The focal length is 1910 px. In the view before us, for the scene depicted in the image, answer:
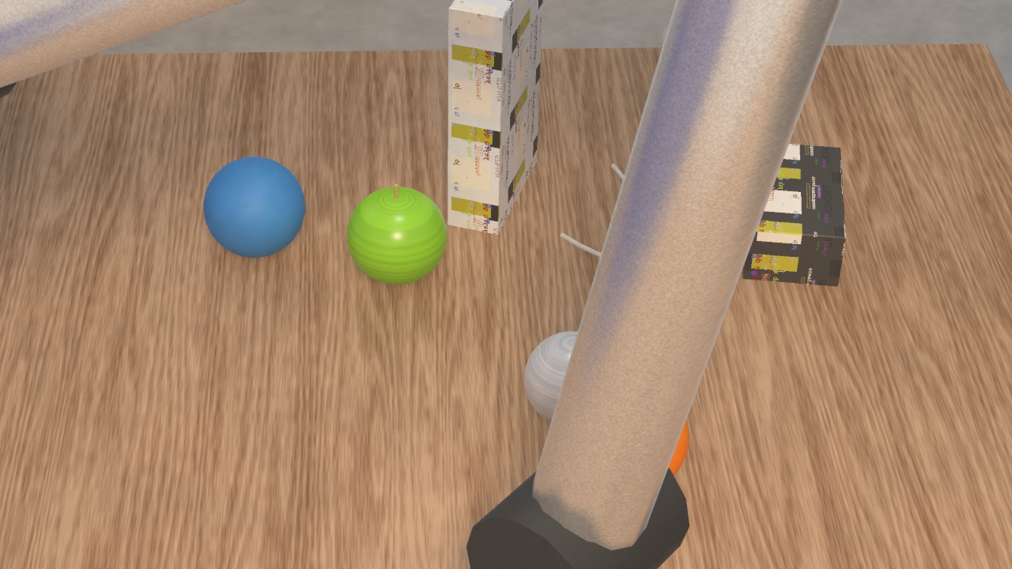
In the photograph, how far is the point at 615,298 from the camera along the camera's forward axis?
0.780 metres

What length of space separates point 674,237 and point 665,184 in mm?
24

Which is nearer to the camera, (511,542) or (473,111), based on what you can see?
(511,542)

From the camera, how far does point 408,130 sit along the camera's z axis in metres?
1.400

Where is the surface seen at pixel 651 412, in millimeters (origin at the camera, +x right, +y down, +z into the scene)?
(62, 55, 815)

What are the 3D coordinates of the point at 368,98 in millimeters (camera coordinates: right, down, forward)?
(-103, -139, 1432)

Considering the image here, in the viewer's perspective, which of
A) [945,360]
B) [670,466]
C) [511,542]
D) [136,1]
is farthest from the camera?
[945,360]

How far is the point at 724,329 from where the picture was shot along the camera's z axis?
1227 mm

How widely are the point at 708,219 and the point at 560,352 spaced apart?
1.295 feet

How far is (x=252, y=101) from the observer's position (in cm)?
142.6

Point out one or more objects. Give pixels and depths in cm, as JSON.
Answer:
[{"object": "box", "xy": [492, 107], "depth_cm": 123.9}]

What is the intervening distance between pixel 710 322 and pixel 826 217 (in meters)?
0.492

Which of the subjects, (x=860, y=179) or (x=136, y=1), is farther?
(x=860, y=179)

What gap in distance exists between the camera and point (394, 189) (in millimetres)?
1240

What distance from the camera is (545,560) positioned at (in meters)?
0.877

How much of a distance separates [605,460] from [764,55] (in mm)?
230

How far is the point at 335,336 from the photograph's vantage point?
1213 millimetres

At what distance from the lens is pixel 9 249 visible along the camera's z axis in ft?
4.190
